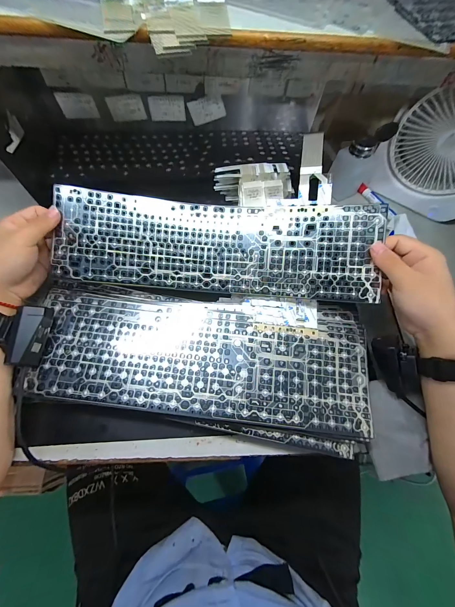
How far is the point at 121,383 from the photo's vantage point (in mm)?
300

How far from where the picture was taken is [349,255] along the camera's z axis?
31.3 cm

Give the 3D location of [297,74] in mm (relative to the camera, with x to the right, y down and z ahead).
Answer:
(74, -242, 262)

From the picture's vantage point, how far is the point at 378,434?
31.2 cm

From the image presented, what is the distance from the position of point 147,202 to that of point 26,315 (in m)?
0.20

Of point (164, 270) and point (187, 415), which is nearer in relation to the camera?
point (187, 415)

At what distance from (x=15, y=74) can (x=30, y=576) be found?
33.08 inches

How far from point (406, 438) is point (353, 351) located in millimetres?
127

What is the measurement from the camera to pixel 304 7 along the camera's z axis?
0.25 meters

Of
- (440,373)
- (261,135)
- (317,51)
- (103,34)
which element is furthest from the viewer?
(261,135)

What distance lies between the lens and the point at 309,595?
0.38 metres

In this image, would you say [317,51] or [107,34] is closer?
[107,34]

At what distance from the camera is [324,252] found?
1.051ft

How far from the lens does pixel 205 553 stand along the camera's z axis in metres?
0.41

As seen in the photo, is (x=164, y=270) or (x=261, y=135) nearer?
(x=164, y=270)

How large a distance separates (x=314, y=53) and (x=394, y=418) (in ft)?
1.39

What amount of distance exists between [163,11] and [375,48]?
205mm

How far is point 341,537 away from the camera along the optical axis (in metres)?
0.48

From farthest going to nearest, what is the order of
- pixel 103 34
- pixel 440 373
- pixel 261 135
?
pixel 261 135
pixel 440 373
pixel 103 34

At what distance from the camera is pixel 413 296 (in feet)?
0.89

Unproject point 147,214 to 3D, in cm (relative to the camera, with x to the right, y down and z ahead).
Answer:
(-11.0, -12.3, 34.1)

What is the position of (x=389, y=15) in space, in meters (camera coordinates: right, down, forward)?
(0.167, -0.295, 0.254)

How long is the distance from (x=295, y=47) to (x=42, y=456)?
20.37 inches
